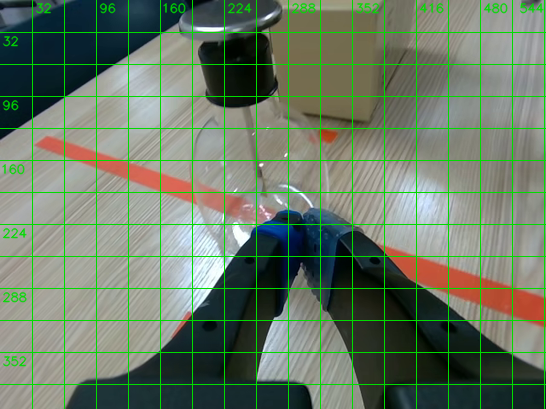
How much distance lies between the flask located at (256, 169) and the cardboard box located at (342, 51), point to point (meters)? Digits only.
0.162
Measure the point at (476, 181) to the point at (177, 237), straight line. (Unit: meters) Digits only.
0.245
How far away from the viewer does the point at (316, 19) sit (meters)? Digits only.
0.276
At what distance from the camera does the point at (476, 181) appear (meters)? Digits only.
0.267
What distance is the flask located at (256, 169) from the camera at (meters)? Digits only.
0.196
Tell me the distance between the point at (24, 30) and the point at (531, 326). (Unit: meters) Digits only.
0.688
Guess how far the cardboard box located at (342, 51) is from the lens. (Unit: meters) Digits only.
0.288
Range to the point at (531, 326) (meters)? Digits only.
0.190
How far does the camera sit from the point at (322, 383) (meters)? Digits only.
0.188
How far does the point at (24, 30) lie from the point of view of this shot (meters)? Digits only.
0.492
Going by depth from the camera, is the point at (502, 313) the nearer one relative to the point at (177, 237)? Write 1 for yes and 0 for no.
1
